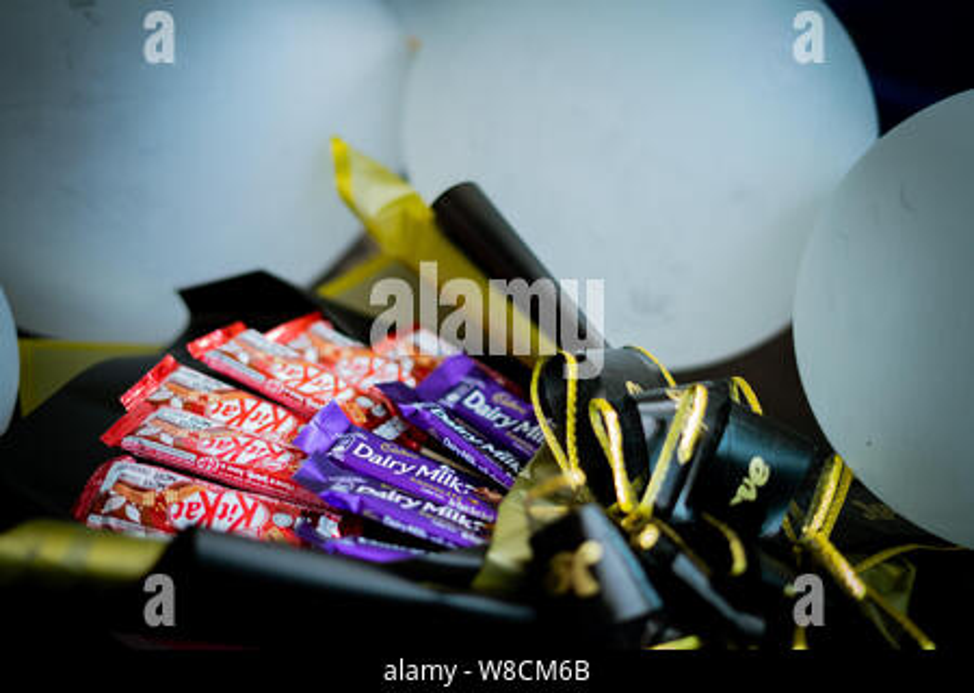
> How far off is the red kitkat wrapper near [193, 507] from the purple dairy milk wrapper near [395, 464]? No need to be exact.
Roughly 0.08 m in a straight line.
